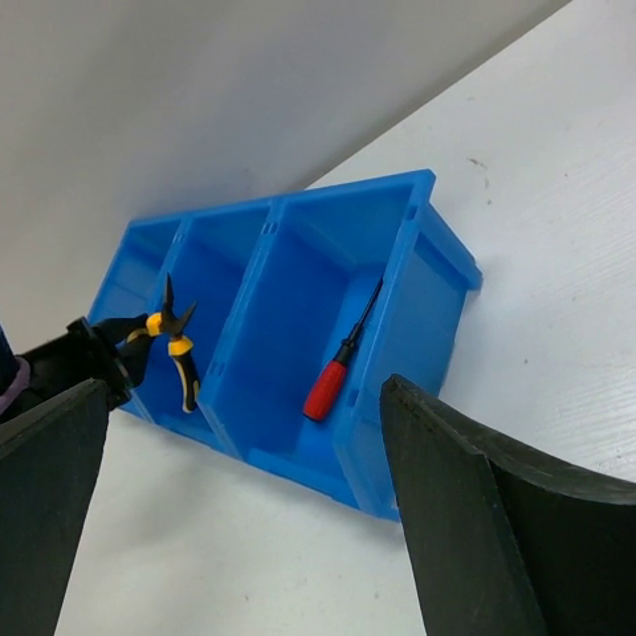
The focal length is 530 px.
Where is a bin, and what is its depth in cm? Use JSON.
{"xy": [437, 259], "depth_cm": 38.1}
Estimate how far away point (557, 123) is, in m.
0.43
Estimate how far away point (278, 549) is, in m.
0.46
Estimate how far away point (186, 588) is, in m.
0.51
